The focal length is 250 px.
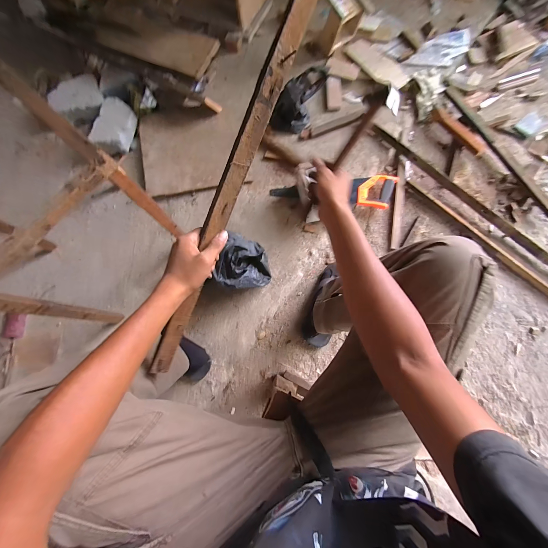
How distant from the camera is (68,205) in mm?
428

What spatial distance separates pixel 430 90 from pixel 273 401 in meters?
1.18

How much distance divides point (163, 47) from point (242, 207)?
83.3cm

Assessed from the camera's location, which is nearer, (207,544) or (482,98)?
(207,544)

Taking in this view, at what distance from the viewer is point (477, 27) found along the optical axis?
102.8 centimetres

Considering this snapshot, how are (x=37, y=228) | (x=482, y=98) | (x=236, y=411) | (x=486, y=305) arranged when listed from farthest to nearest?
(x=482, y=98) → (x=236, y=411) → (x=37, y=228) → (x=486, y=305)

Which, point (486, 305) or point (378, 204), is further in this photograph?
point (378, 204)

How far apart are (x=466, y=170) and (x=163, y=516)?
4.004 ft

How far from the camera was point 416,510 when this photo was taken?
22.6 cm

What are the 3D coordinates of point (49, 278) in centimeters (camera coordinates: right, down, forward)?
(-75.3, 1.5, 82.9)

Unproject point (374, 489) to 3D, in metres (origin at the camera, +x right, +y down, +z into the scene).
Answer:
(0.128, 0.272, 0.312)

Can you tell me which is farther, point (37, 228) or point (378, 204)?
point (378, 204)

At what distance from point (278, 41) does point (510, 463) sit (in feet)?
1.66

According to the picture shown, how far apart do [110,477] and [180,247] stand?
0.29 m

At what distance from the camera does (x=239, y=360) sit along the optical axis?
755 millimetres

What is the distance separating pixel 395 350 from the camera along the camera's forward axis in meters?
0.31

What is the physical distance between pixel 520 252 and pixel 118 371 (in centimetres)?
114.5

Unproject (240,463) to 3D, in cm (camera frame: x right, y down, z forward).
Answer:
(-5.0, 27.9, 36.4)

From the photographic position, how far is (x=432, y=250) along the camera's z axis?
35.4 cm

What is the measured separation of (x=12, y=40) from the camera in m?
1.02

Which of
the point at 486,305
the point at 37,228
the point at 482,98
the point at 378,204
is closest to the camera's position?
the point at 486,305

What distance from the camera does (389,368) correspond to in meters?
0.31

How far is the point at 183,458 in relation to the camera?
1.111 feet
